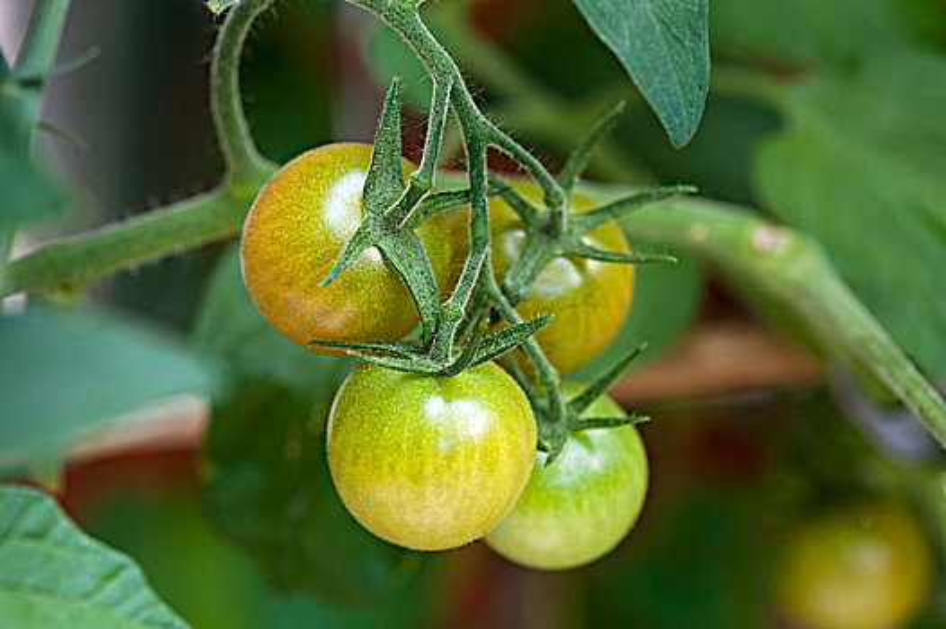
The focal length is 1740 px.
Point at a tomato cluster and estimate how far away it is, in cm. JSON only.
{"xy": [468, 414], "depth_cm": 23.7}
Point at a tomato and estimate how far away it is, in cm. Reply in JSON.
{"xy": [313, 247], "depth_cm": 24.1}
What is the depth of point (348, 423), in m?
0.240
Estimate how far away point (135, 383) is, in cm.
22.1
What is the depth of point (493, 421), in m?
0.238
